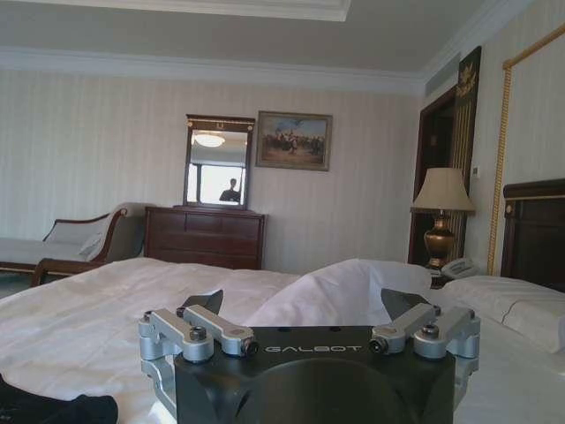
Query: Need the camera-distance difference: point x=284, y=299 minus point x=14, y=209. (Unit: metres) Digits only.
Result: -3.44
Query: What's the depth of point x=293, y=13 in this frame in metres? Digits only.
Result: 2.78
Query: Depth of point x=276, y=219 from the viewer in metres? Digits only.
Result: 3.83
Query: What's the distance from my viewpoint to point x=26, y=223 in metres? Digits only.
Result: 3.89
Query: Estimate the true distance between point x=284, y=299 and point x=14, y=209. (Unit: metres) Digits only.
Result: 4.59
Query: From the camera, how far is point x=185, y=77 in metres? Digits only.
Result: 3.81
